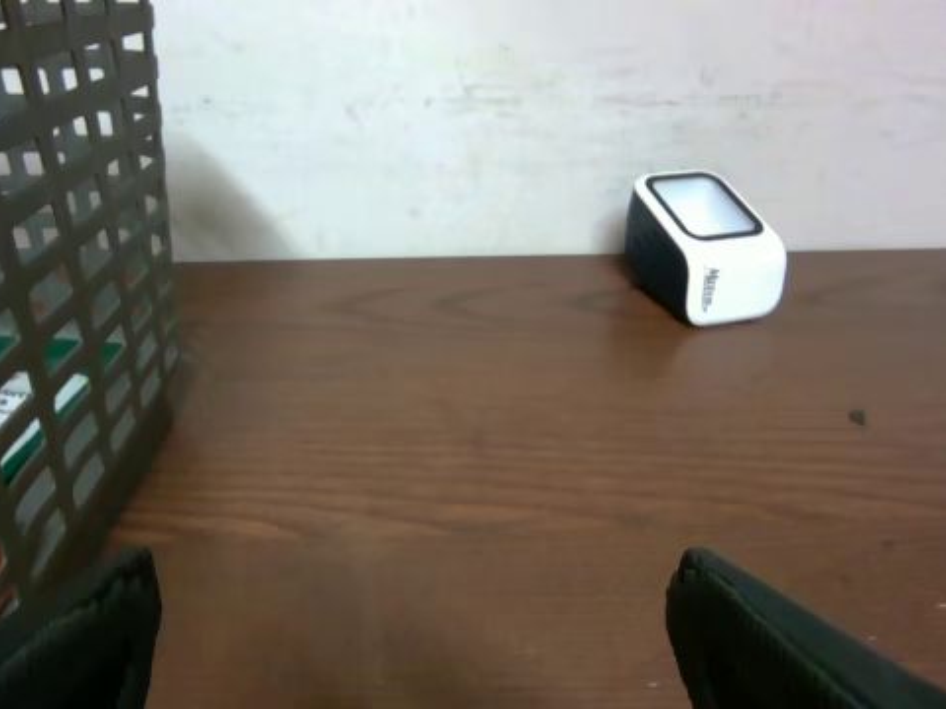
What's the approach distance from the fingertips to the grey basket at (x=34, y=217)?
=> Roughly 161 millimetres.
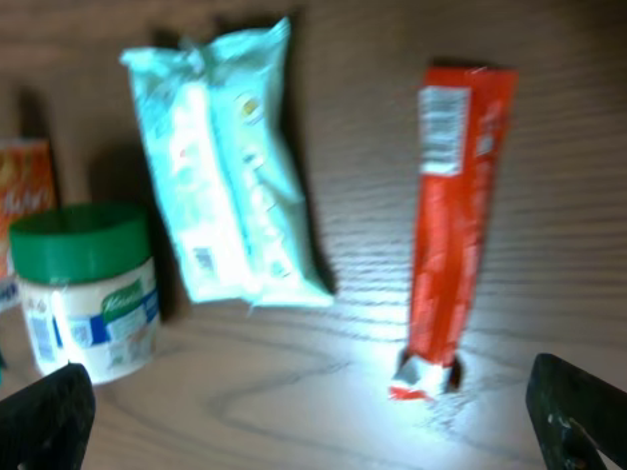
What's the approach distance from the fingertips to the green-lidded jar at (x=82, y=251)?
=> Roughly 106 millimetres.
